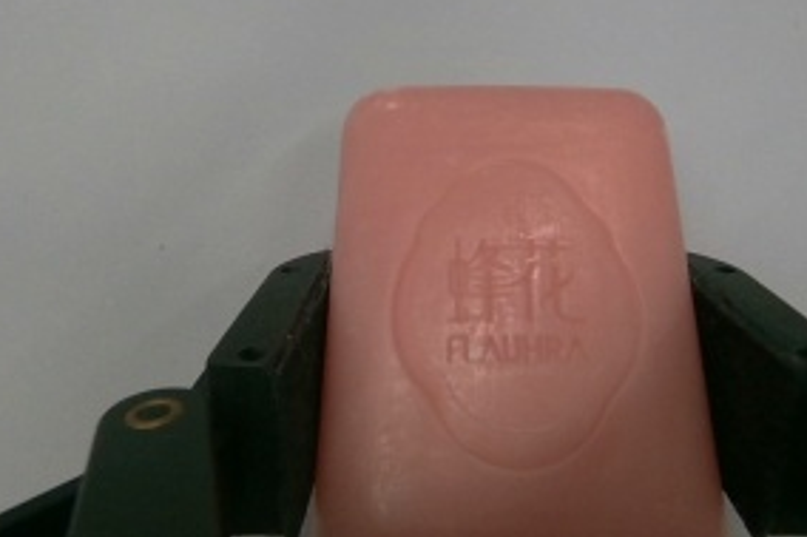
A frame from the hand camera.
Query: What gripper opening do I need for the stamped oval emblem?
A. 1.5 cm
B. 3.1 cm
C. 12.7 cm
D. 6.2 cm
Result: B.
